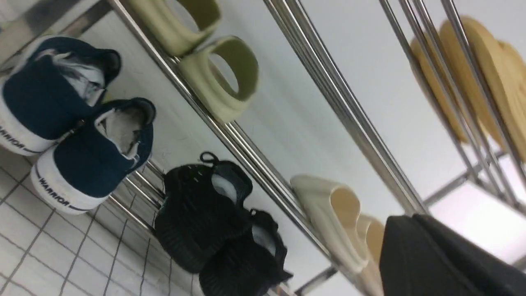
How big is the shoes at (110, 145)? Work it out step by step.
Physical size: about 14.3 cm
Edges: (45, 201), (155, 108)
Size in pixels = sqrt((155 - 45)^2 + (201 - 108)^2) = 144 px
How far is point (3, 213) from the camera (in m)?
0.37
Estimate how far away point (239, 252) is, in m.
0.44
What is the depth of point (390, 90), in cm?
80.3
